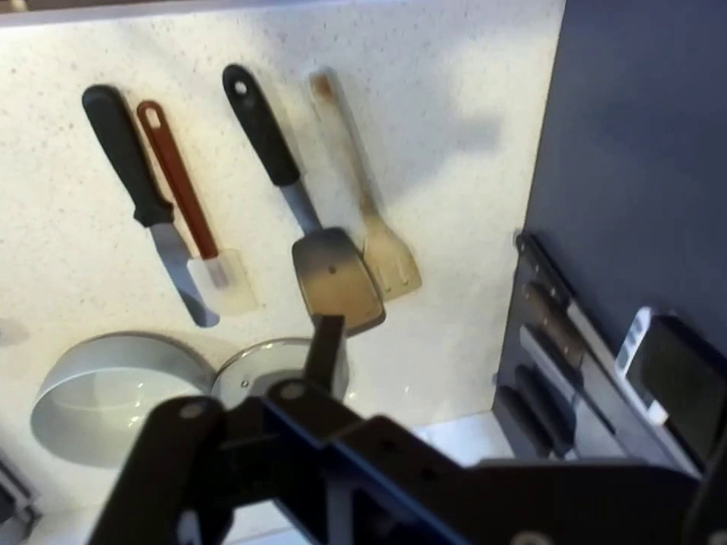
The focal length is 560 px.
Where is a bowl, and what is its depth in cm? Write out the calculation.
Location: (108, 384)
Edges: (46, 448), (171, 342)
Size in pixels = √((171 − 46)² + (448 − 342)²) = 164 px
Physical size ≈ 17.7 cm
Distance = focal length × physical size / size in pixels = 560 × 17.7 / 164 = 60.4 cm
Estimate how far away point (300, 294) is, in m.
0.61
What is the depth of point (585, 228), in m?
0.49
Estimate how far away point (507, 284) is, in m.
0.68
